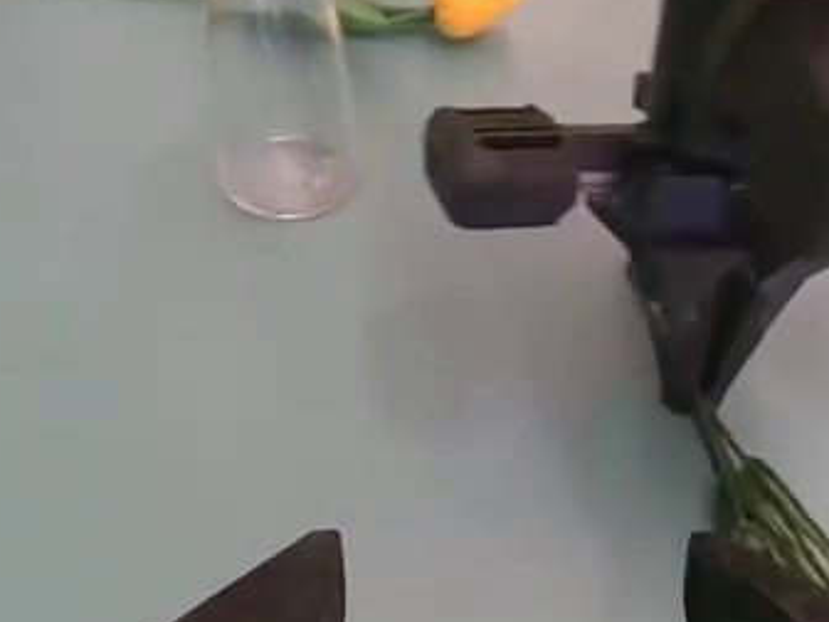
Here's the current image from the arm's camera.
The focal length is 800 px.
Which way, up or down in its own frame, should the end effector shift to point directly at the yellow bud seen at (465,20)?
up
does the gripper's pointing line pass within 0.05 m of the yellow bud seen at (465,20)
no
